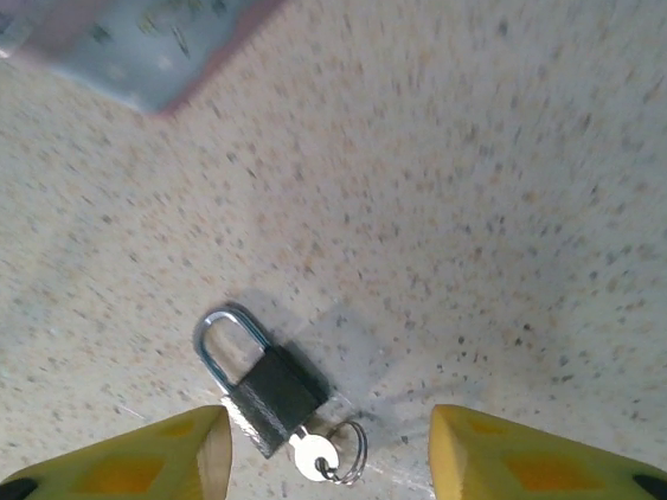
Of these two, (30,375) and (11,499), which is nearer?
(11,499)

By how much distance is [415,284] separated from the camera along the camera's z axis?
0.534 feet

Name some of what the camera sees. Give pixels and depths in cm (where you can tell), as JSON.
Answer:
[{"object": "tin", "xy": [143, 27], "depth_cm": 15.6}, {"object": "thin ring", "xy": [351, 448]}]

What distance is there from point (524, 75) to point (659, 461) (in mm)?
126

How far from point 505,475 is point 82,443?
0.693 ft

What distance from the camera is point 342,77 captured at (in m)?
0.176

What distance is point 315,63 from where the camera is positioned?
18.1cm

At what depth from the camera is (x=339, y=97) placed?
17.6 cm

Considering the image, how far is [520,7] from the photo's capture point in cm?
15.6

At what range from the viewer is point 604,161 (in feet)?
0.476

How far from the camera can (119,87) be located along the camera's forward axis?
0.171 m

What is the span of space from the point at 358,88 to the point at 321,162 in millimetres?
31

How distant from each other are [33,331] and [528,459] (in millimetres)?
236

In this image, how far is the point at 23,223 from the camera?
0.760ft

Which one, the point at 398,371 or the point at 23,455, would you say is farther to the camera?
the point at 23,455

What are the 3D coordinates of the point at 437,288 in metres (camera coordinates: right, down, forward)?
(0.036, 0.013, 0.160)

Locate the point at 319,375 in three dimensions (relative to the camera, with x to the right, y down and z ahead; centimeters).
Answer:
(-0.5, 4.7, 17.3)
